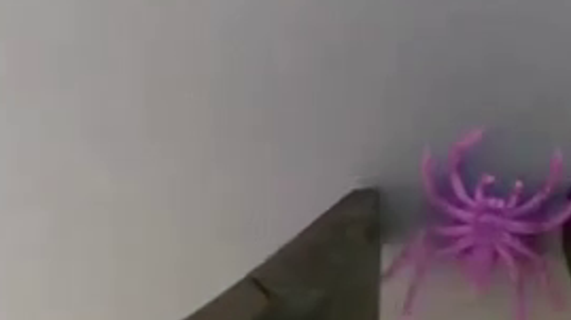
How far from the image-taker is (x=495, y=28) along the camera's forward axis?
85mm

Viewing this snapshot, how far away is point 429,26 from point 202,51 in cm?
3.1

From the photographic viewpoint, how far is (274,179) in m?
0.10

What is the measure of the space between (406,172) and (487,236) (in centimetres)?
1.4

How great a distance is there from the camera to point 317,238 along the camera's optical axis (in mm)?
87

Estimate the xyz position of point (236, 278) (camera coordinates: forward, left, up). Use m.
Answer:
(0.107, 0.007, -0.018)

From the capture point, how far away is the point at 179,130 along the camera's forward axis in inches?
3.98

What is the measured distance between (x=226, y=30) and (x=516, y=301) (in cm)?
5.5

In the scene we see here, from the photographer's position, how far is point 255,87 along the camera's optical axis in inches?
3.78

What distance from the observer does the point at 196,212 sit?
4.12 inches

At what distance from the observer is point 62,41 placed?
0.331ft

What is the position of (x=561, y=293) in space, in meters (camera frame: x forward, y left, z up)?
(0.093, -0.038, -0.019)

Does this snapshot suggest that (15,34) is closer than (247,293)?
No

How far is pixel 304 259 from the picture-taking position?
8.1 cm

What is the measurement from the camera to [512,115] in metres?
0.09

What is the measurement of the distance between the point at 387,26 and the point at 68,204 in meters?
0.05

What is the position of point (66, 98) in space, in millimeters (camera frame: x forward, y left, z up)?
(104, 30, 9)

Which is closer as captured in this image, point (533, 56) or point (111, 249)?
point (533, 56)

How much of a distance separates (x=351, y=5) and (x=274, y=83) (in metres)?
0.01

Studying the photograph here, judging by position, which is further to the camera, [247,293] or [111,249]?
[111,249]
